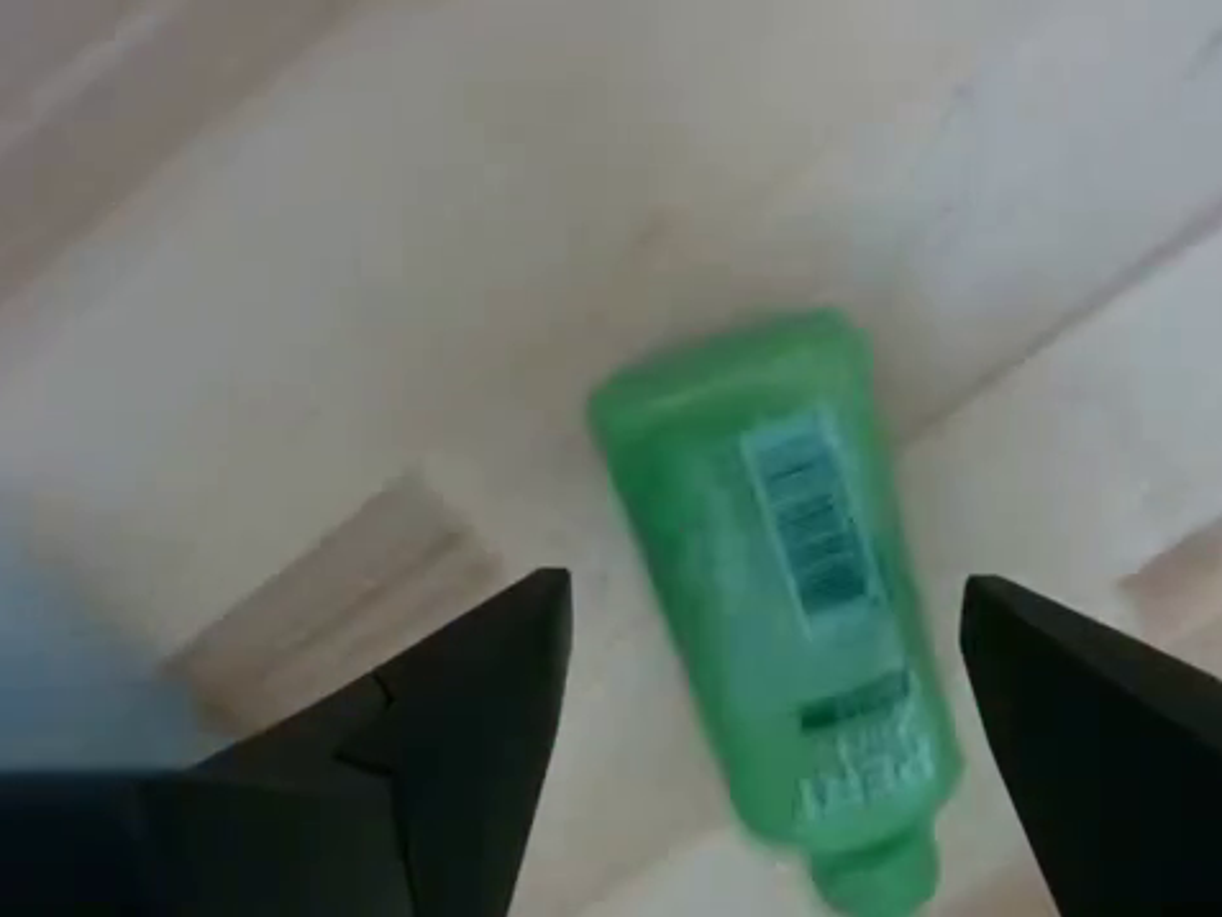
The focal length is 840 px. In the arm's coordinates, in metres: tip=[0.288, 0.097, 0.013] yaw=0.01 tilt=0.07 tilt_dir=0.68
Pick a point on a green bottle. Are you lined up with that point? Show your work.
Green bottle: at (736, 434)
Spot straight below the gripper: (773, 606)
Offset right in the image ≈ -0.005 m
Offset up in the image ≈ 0.023 m
Image right, in the arm's axes = (cos(yaw), sin(yaw)) = (cos(0.01), sin(0.01)) = (1.000, 0.010)
Image up, in the arm's axes = (-sin(yaw), cos(yaw)) = (-0.010, 1.000)
Move = offset right × image right + offset up × image up = -0.005 × (1.000, 0.010) + 0.023 × (-0.010, 1.000) = (-0.005, 0.023) m
New position = tip + move = (0.288, 0.097) + (-0.005, 0.023) = (0.283, 0.120) m
Distance to move = √((-0.005)² + 0.023²) = 0.024 m
Lined up (within 0.02 m)? 0.024 ≥ 0.02, so no
